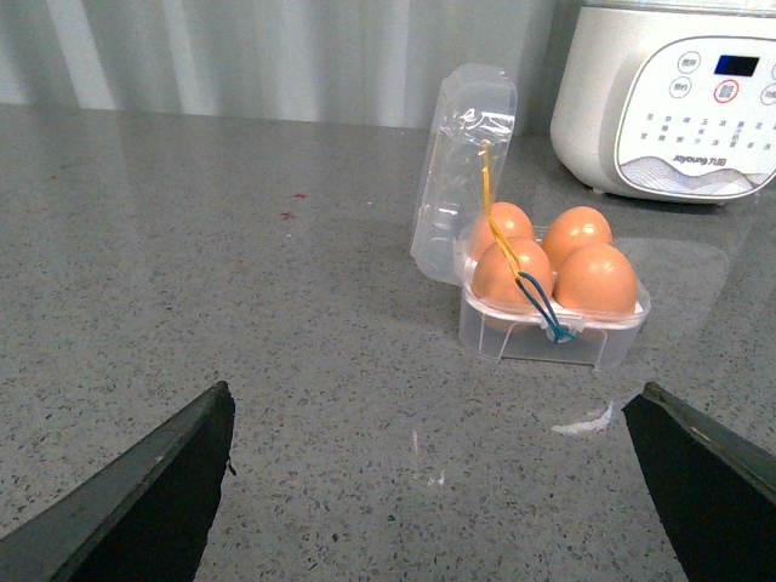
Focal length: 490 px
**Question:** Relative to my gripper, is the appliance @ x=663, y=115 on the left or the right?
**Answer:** From what I can see, right.

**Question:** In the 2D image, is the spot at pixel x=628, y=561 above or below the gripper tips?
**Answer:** In the 2D image, the spot at pixel x=628, y=561 is below the gripper tips.

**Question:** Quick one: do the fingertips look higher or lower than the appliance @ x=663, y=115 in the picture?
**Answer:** In the picture, the fingertips appear lower than the appliance @ x=663, y=115.

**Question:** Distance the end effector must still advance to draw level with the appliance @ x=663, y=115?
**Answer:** About 36.2 centimeters.

